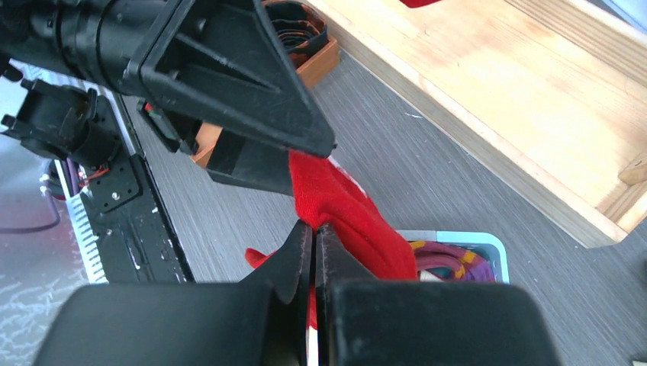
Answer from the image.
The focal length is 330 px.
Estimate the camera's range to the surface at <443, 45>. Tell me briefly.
Around 486 millimeters.
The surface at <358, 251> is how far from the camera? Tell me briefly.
Close to 144 millimeters.
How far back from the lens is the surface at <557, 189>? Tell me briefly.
It's 363 millimeters away.
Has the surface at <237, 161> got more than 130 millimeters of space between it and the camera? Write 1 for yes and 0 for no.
1
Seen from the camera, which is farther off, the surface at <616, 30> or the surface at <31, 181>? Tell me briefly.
The surface at <31, 181> is more distant.
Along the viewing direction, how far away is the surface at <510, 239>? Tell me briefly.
Close to 403 millimeters.
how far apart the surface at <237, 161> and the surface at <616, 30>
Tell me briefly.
The distance is about 501 millimeters.
